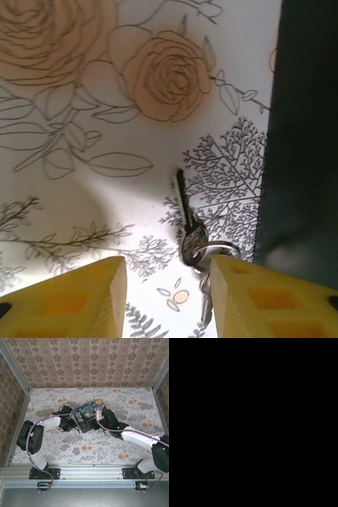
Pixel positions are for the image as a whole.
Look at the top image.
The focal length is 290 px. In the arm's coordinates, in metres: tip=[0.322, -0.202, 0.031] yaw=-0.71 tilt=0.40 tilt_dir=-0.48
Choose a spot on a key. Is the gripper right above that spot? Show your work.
Key: at (181, 198)
Spot straight below the gripper: (151, 239)
Error right in the image ≈ 0.012 m
Error up in the image ≈ 0.015 m
Image right, in the arm's axes = (cos(yaw), sin(yaw)) = (cos(-0.71), sin(-0.71)) = (0.758, -0.652)
Image up, in the arm's axes = (-sin(yaw), cos(yaw)) = (0.652, 0.758)
Move = error right × image right + error up × image up = 0.012 × (0.758, -0.652) + 0.015 × (0.652, 0.758) = (0.019, 0.004) m
Goal = tip + move = (0.322, -0.202) + (0.019, 0.004) = (0.341, -0.198) m
Length of the move = √(0.019² + 0.004²) = 0.019 m
Lined up (within 0.02 m)? 0.019 < 0.02, so yes
